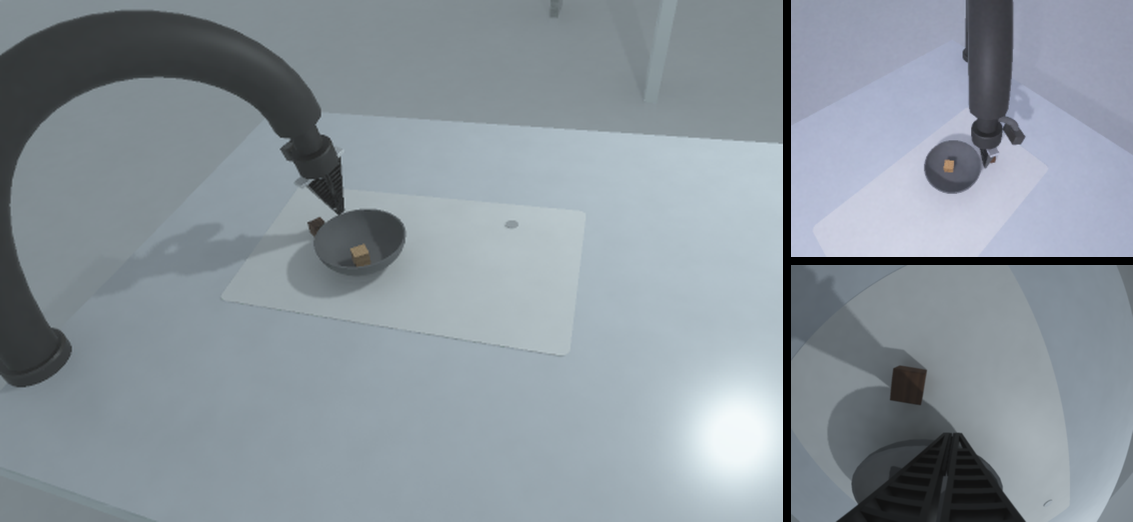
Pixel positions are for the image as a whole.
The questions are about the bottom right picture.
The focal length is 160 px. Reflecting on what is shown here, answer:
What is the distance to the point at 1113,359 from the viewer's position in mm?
166

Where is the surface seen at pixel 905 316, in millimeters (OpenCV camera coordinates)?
(-45, -61, 113)

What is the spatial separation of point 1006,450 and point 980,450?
3.0 cm

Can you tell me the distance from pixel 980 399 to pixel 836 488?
0.740 ft

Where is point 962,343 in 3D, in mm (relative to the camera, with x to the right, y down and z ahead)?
(0, -41, 127)

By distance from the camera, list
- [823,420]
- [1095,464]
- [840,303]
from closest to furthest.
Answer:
[840,303]
[823,420]
[1095,464]

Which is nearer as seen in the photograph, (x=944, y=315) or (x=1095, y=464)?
(x=944, y=315)

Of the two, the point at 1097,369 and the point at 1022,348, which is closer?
the point at 1022,348

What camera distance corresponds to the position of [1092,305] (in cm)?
13.8

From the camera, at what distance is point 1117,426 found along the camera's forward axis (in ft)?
0.70

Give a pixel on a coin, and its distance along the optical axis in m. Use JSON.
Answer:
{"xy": [1048, 503], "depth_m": 0.220}

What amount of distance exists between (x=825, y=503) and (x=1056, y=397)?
0.37 metres

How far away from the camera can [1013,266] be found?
0.12 meters

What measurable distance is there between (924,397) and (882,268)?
0.12 metres

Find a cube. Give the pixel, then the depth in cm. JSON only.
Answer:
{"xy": [908, 385], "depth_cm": 10.6}

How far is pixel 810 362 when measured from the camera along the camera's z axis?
10.5cm

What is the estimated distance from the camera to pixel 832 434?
0.13 meters

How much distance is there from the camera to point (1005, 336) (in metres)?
0.13

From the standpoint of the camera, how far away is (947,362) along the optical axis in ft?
0.42
